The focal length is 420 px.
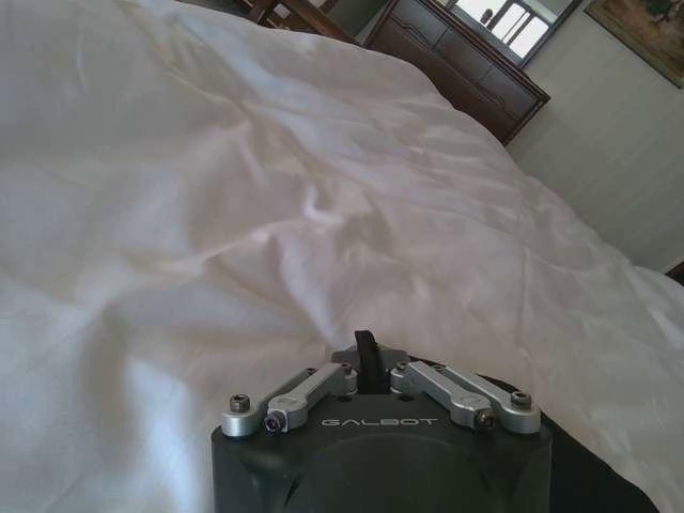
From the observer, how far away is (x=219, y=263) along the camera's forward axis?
20.1 centimetres

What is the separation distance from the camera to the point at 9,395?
121 mm

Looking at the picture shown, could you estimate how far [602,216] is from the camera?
3017 mm

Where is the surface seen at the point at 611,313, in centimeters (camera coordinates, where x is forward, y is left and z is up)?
(60.6, -38.6, -7.4)

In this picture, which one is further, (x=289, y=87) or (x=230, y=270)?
(x=289, y=87)

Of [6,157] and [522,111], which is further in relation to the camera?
[522,111]

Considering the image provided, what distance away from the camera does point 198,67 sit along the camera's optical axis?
35.7cm

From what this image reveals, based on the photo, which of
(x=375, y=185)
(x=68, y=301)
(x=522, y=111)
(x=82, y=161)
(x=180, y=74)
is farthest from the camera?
(x=522, y=111)

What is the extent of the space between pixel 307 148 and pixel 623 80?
10.143ft

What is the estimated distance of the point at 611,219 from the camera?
9.862ft

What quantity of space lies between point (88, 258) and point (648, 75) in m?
3.40

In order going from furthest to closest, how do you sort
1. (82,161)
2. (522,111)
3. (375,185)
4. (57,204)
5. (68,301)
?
(522,111)
(375,185)
(82,161)
(57,204)
(68,301)

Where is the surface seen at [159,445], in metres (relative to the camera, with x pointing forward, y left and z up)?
(0.133, 0.059, -0.058)

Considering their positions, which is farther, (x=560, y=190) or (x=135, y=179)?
(x=560, y=190)

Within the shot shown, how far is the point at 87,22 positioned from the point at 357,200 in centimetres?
22.5

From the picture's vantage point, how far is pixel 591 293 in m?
0.62

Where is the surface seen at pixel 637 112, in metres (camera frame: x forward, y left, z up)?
(2.734, -1.911, 0.977)

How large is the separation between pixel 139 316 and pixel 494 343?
0.829 feet

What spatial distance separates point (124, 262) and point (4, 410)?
75 millimetres

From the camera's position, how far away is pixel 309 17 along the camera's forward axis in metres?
1.37

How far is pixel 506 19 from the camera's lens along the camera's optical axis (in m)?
2.76

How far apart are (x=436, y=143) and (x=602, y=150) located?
8.934 feet

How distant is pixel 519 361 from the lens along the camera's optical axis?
0.32 m
